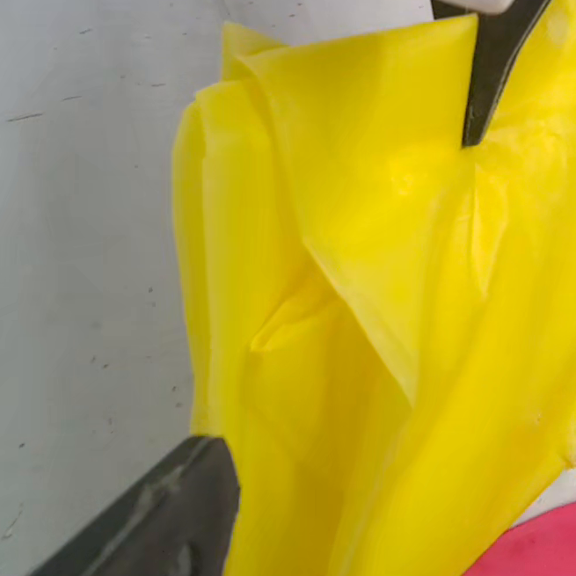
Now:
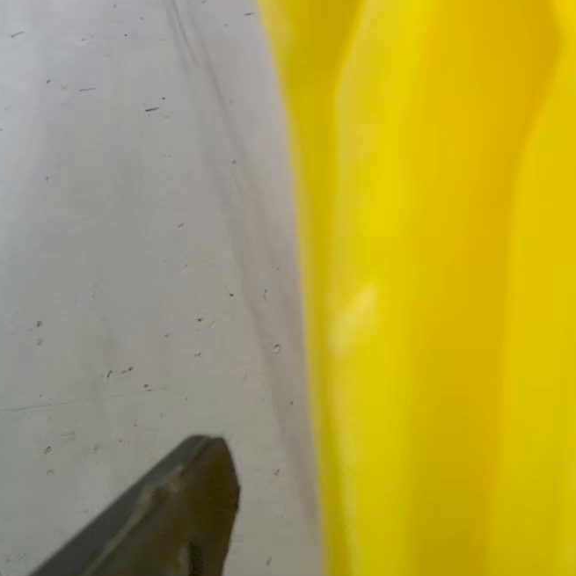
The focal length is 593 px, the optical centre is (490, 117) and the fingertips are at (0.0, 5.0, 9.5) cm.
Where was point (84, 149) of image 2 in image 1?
[163, 139]
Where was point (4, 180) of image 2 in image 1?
[98, 167]
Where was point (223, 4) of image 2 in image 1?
[268, 6]
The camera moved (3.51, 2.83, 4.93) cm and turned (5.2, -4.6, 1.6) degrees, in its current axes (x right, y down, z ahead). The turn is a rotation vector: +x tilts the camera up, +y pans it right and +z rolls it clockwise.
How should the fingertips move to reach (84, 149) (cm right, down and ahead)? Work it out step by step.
Same point in image 1: (163, 139)
Lens distortion: small
Without the rotation = (163, 139) rotated by (-5.2, 4.6, -1.6) degrees = (222, 200)
Shift in x = 222 - 84 = 138 px
Pixels from centre = 222 - 490 = -268 px
Depth = (focal length · move right - pixels from centre · move ahead) / shift = (593 · 3.51 - (-268) · 4.93) / 138 = (2081.43 - (-1321.24)) / 138 = 3402.67 / 138 = 24.7 cm
Right of the camera = (x - centre x) · depth / focal length = (84 - 490) · 24.7 / 593 = -16.9 cm
Down from the camera = (y - centre y) · depth / focal length = (149 - 117) · 24.7 / 593 = 1.3 cm
Offset = (right, down, depth) - fingertips = (-16.9, 1.3, 24.7) - (0.0, 5.0, 9.5) = (-16.9, -3.7, 15.2) cm
If I closed now, would that point be between the fingertips? no
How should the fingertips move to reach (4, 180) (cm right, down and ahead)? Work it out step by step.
Same point in image 1: (98, 167)
Lens distortion: small
Without the rotation = (98, 167) rotated by (-5.2, 4.6, -1.6) degrees = (161, 228)
Shift in x = 161 - 4 = 157 px
Pixels from centre = 161 - 490 = -329 px
Depth = (focal length · move right - pixels from centre · move ahead) / shift = (593 · 3.51 - (-329) · 4.93) / 157 = (2081.43 - (-1621.97)) / 157 = 3703.4 / 157 = 23.6 cm
Right of the camera = (x - centre x) · depth / focal length = (4 - 490) · 23.6 / 593 = -19.3 cm
Down from the camera = (y - centre y) · depth / focal length = (180 - 117) · 23.6 / 593 = 2.5 cm
Offset = (right, down, depth) - fingertips = (-19.3, 2.5, 23.6) - (0.0, 5.0, 9.5) = (-19.3, -2.5, 14.1) cm
If I closed now, would that point be between the fingertips? no
